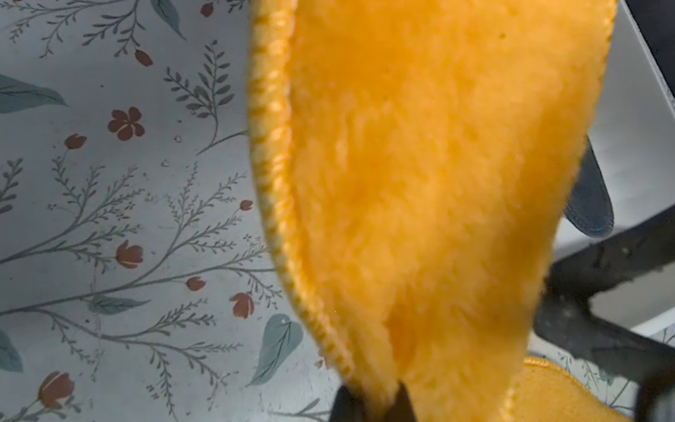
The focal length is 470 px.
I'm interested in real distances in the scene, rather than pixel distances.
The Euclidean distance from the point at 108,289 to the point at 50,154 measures 0.063 m.
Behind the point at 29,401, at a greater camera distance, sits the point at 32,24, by 0.030 m.
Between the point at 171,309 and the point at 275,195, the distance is 0.178 m.
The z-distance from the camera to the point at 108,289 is 0.219 m.
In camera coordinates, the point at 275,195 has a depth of 0.069 m.
